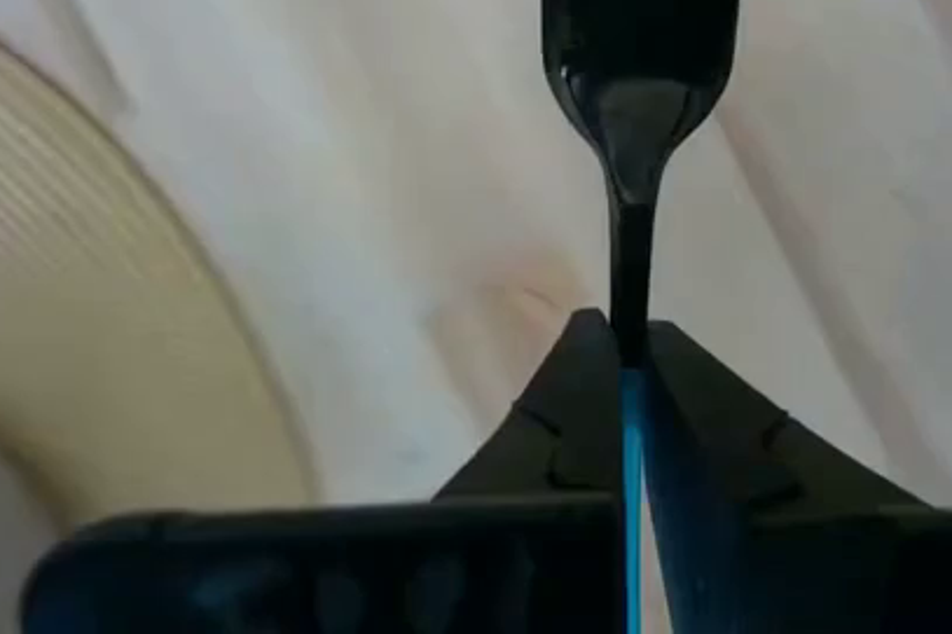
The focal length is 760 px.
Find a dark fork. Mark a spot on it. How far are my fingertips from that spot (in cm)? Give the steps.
Where the fingertips would meet: at (637, 352), depth: about 11.0 cm
Dark fork: at (637, 29), depth: about 9.5 cm
Forward = object depth - fingertip depth = 9.5 - 11.0 = -1.5 cm
Right of the fingertips: about -0.1 cm
Down from the fingertips: about -4.3 cm
Straight-line distance = sqrt(forward^2 + right^2 + down^2) = sqrt((-1.5)^2 + (-0.1)^2 + (-4.3)^2) = 4.6 cm
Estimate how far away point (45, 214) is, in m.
0.205
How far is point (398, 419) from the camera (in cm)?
19.6
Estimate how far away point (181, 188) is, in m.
0.197
